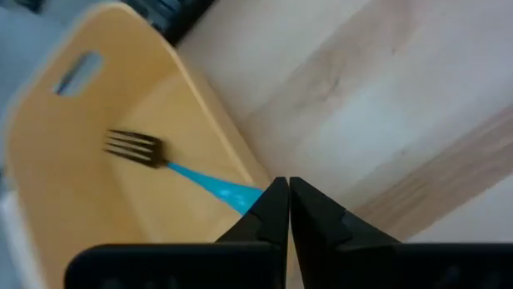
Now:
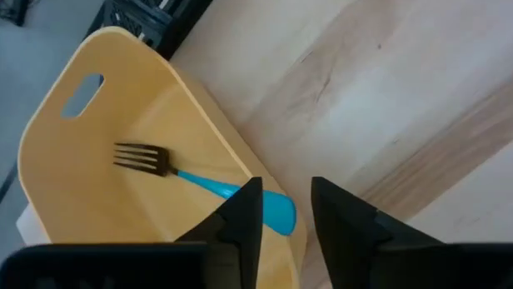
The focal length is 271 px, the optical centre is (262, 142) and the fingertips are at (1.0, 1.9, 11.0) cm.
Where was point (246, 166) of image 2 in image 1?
[244, 164]
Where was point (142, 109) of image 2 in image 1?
[141, 96]
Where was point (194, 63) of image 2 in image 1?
[199, 54]
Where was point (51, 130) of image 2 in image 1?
[44, 109]
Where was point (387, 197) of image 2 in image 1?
[391, 210]
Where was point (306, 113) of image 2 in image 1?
[310, 115]
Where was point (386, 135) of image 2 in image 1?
[394, 146]
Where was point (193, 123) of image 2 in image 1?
[192, 115]
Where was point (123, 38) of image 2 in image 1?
[128, 17]
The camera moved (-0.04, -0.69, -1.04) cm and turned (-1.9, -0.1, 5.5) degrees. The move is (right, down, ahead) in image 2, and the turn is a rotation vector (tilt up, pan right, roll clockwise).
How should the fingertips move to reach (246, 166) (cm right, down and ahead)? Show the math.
In image 1: (244, 164)
Lens distortion: small
With the camera's turn undone = (244, 164) rotated by (1.9, 0.1, -5.5) degrees = (246, 157)
Parallax in y = 157 - 166 = -9 px, too small to triangulate
Depth ≈ 15.9 cm
Right of the camera = (x - centre x) * depth / focal length = (246 - 262) * 15.9 / 271 = -0.9 cm
Down from the camera = (y - centre y) * depth / focal length = (166 - 142) * 15.9 / 271 = 1.4 cm
From the fingertips = (right, down, depth) - fingertips = (-0.9, 1.4, 15.9) - (1.0, 1.9, 11.0) = (-1.9, -0.5, 4.9) cm
Between the fingers? no
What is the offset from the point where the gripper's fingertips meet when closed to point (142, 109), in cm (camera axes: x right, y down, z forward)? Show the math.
In image 1: (141, 96)
Lens distortion: small
With the camera's turn undone = (141, 96) rotated by (1.9, 0.1, -5.5) degrees = (137, 99)
Parallax in y = 99 - 109 = -10 px
Pixels from centre = 99 - 142 = -43 px
Depth = (focal length * move down - pixels from centre * move ahead) / parallax = (271 * (-0.69) - (-43) * (-1.04)) / (-10) = (-186.99 - 44.72) / (-10) = -231.71 / (-10) = 23.2 cm
Right of the camera = (x - centre x) * depth / focal length = (142 - 262) * 23.2 / 271 = -10.3 cm
Down from the camera = (y - centre y) * depth / focal length = (109 - 142) * 23.2 / 271 = -2.8 cm
From the fingertips = (right, down, depth) - fingertips = (-10.3, -2.8, 23.2) - (1.0, 1.9, 11.0) = (-11.3, -4.7, 12.2) cm
Between the fingers? no
